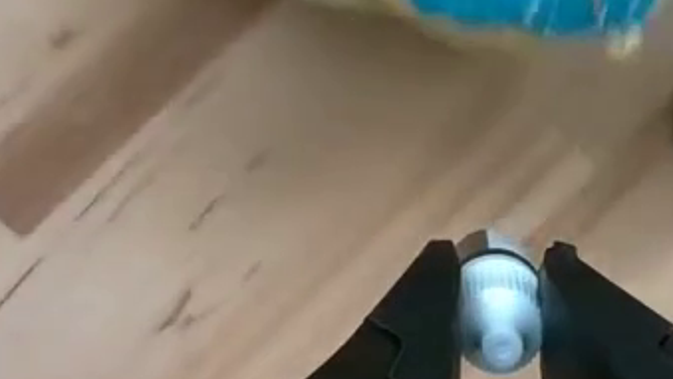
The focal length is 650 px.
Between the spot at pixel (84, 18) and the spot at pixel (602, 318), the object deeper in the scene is the spot at pixel (84, 18).
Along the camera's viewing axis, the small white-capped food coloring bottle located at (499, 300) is 0.09m out.
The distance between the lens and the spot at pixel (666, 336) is 0.07m.
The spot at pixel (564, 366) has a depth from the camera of 0.08m.
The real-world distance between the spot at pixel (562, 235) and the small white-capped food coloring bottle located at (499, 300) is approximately 0.09m.
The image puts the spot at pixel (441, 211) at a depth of 0.17m.
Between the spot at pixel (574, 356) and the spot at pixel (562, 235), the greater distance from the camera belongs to the spot at pixel (562, 235).
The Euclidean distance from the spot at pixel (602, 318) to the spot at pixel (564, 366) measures 0.01m.
